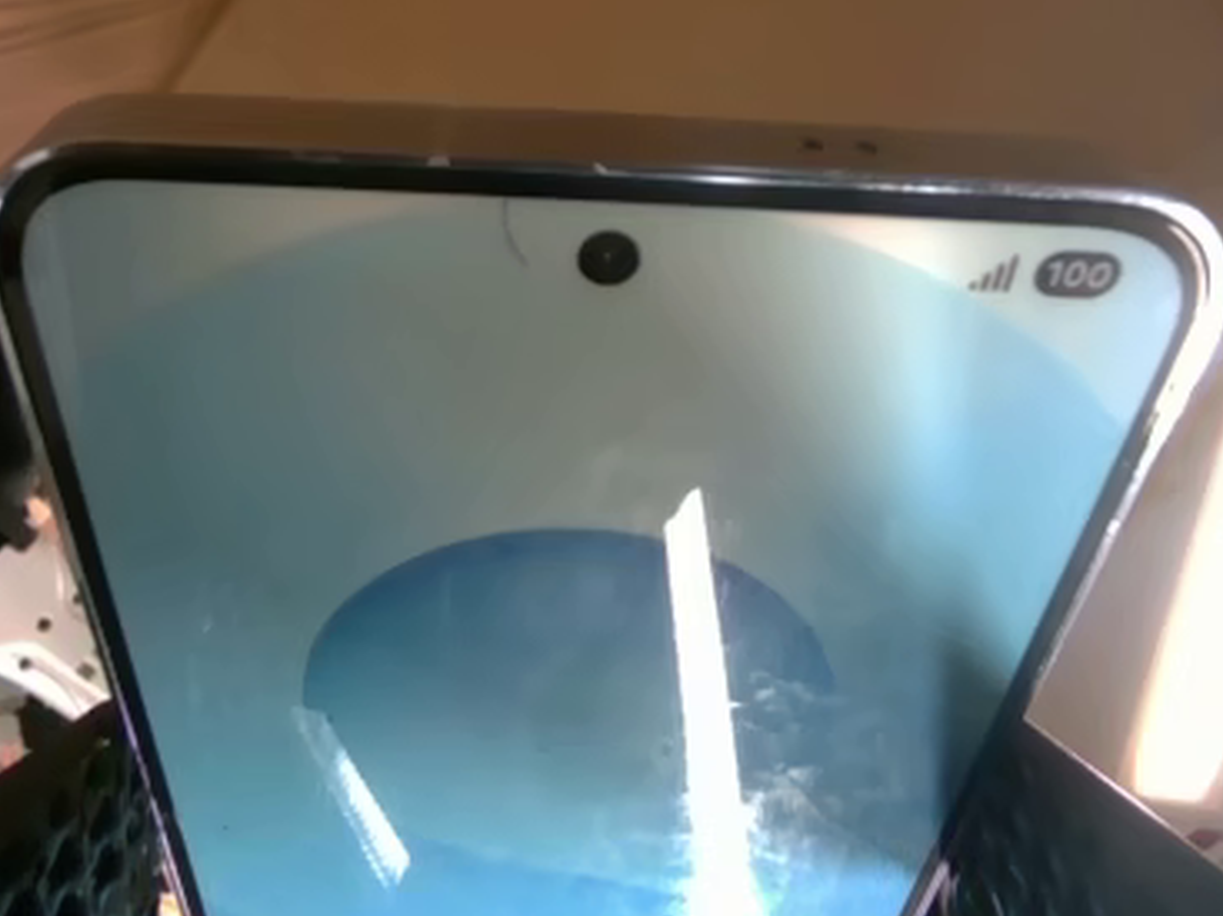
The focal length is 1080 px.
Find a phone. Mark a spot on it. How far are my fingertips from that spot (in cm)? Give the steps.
Where the fingertips would meet: pixel (548, 758), depth ≈ 9.5 cm
Phone: pixel (598, 434), depth ≈ 7.0 cm
Ahead = object depth - fingertip depth = 7.0 - 9.5 = -2.5 cm
Right of the fingertips ≈ 0.3 cm
Down from the fingertips ≈ -3.0 cm
Distance = √(ahead² + right² + down²) = √((-2.5)² + 0.3² + (-3.0)²) = 3.9 cm
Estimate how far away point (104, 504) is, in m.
0.07
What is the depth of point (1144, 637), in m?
2.03
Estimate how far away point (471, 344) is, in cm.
6.6
